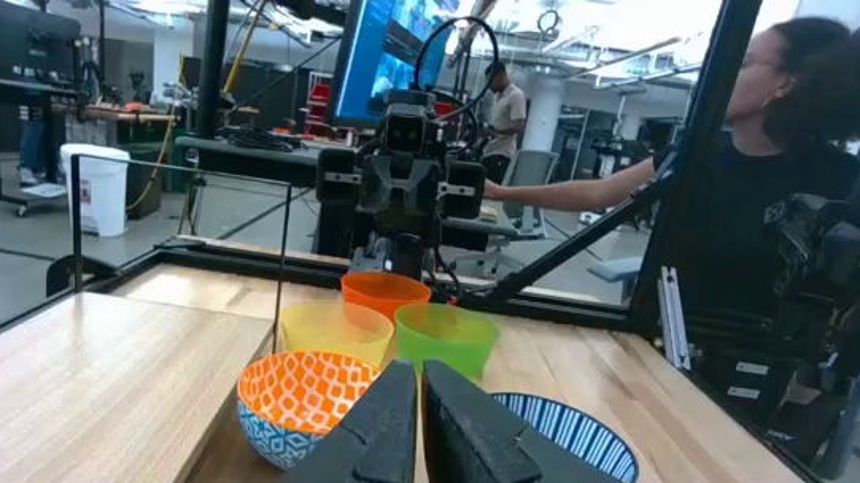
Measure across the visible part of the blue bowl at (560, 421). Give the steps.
Actual span ≈ 10.3 cm
Opposite edges: (509, 393), (638, 468)
Span in the image = √((638 - 509)² + (468 - 393)²) = 149 px
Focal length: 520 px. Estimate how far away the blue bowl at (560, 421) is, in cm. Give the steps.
Depth = focal length · actual span / span in the image = 520 · 10.3 / 149 = 35.9 cm
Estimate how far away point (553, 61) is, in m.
4.369
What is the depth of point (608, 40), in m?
4.278
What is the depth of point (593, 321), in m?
0.780
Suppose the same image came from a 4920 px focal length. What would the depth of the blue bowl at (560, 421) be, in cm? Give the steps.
Depth = focal length · actual span / span in the image = 4920 · 10.3 / 149 = 340.1 cm
